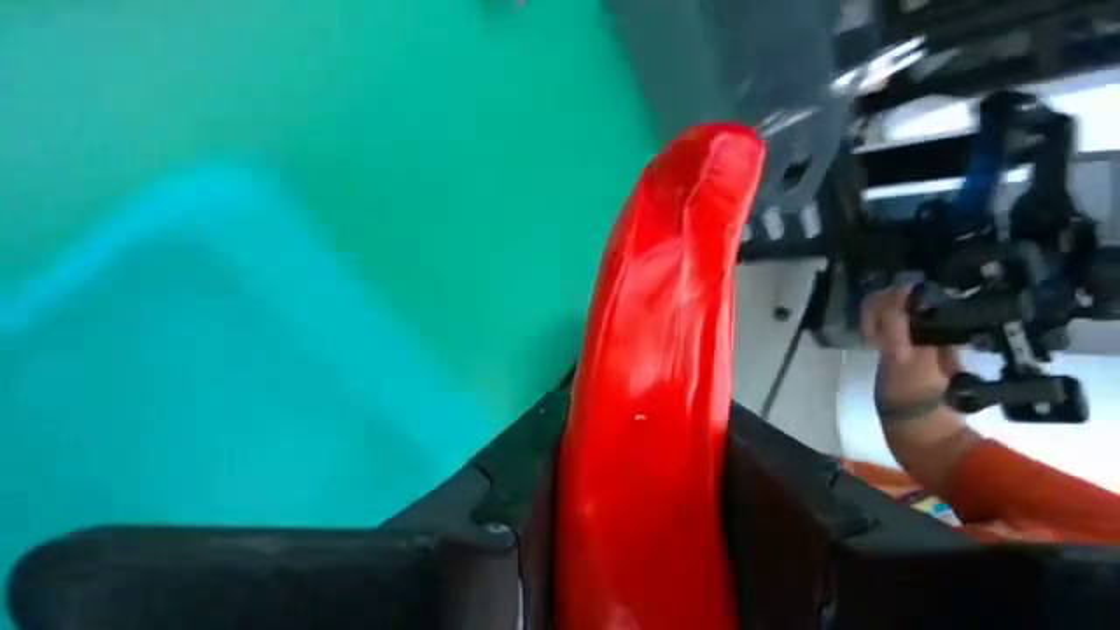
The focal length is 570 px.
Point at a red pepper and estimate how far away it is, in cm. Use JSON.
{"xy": [643, 571], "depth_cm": 7.8}
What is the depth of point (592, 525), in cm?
7.9
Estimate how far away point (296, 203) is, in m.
0.23
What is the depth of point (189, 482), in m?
0.20
